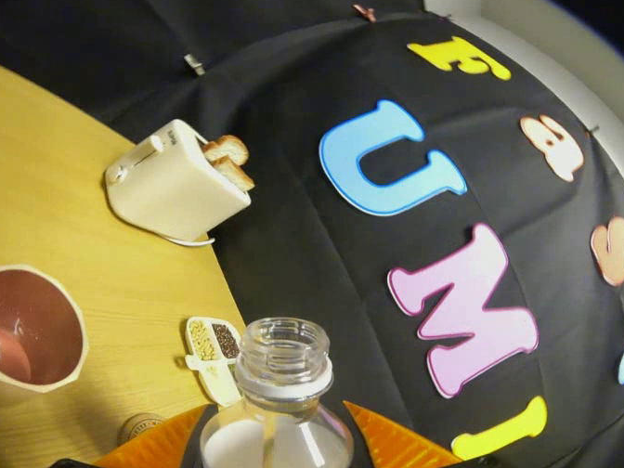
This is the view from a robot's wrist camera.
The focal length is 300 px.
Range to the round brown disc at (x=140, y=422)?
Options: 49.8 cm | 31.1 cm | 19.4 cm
19.4 cm
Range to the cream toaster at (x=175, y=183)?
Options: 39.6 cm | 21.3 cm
39.6 cm
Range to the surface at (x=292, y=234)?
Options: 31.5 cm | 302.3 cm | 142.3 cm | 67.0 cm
67.0 cm
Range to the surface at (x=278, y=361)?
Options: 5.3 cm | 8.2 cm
8.2 cm
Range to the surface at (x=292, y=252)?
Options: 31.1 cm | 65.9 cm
65.9 cm
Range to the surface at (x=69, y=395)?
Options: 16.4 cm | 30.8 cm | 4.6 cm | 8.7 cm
16.4 cm
